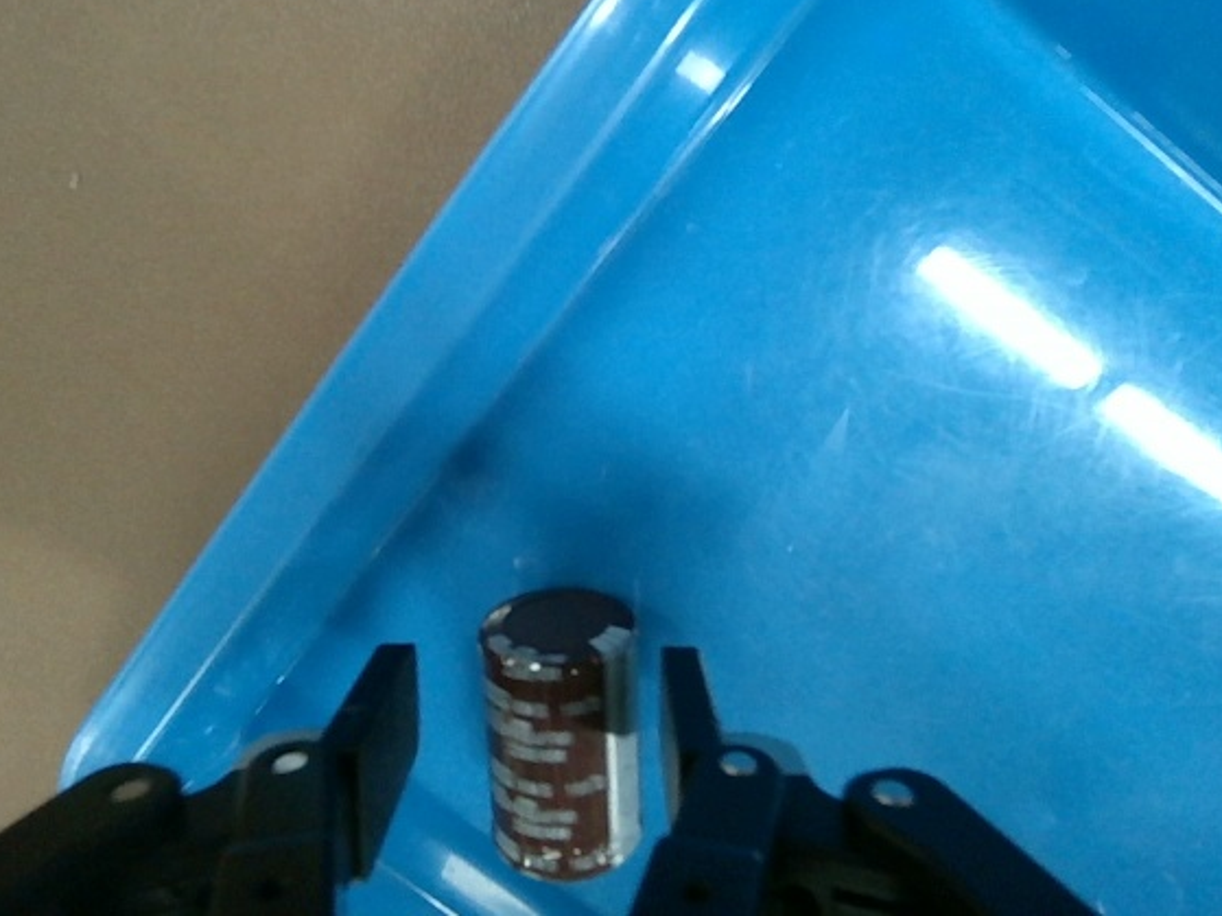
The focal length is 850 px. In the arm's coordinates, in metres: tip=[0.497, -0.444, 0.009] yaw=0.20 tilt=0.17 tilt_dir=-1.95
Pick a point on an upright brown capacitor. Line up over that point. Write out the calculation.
Upright brown capacitor: at (558, 731)
Where the gripper would land: (535, 721)
Gap right in the picture ≈ 0.006 m
Gap up in the picture ≈ 0.009 m
Picture right, in the arm's axes = (cos(yaw), sin(yaw)) = (cos(0.20), sin(0.20)) = (0.980, 0.199)
Picture up, in the arm's axes = (-sin(yaw), cos(yaw)) = (-0.199, 0.980)
Move = gap right · picture right + gap up · picture up = 0.006 · (0.980, 0.199) + 0.009 · (-0.199, 0.980) = (0.004, 0.010) m
Goal = tip + move = (0.497, -0.444) + (0.004, 0.010) = (0.501, -0.434) m
Length of the move = √(0.004² + 0.010²) = 0.011 m
Lined up to begin with (within 0.02 m)? 0.011 < 0.02, so yes
